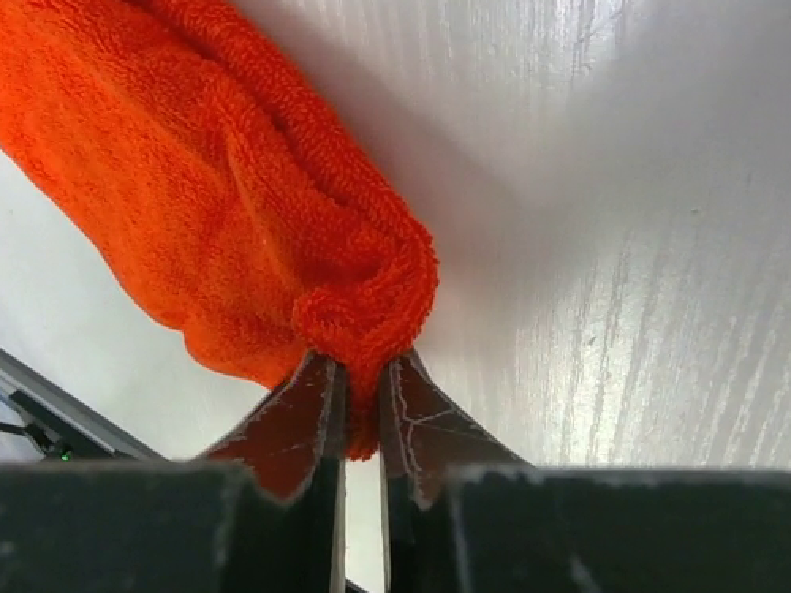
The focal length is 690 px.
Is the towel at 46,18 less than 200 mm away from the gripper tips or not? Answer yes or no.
Yes.
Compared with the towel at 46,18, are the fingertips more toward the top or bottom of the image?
Bottom.
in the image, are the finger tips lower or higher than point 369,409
Higher.
